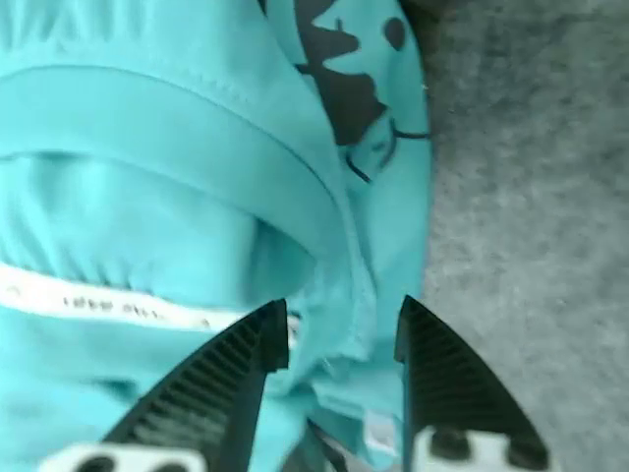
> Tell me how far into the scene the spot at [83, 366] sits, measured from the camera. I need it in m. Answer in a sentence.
The depth of the spot at [83, 366] is 0.119 m.
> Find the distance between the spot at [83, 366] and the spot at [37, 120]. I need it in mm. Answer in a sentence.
The Euclidean distance from the spot at [83, 366] to the spot at [37, 120] measures 64 mm.
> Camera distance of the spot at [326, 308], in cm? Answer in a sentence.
Seen from the camera, the spot at [326, 308] lies at a depth of 14.3 cm.
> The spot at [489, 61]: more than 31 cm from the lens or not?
no
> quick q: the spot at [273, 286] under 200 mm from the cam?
yes
